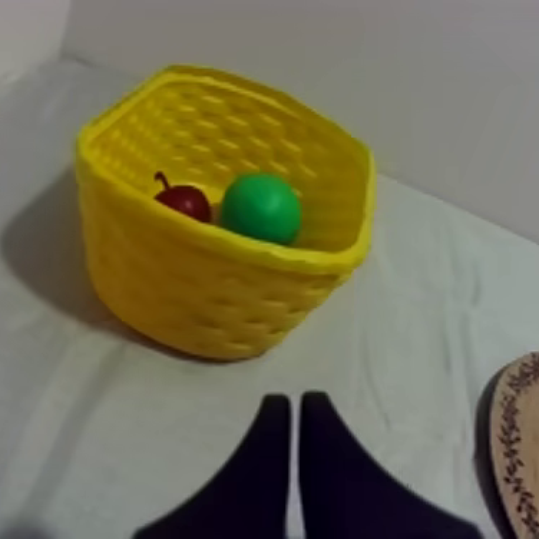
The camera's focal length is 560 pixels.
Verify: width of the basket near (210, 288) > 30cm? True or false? false
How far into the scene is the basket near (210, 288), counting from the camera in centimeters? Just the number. 33.0
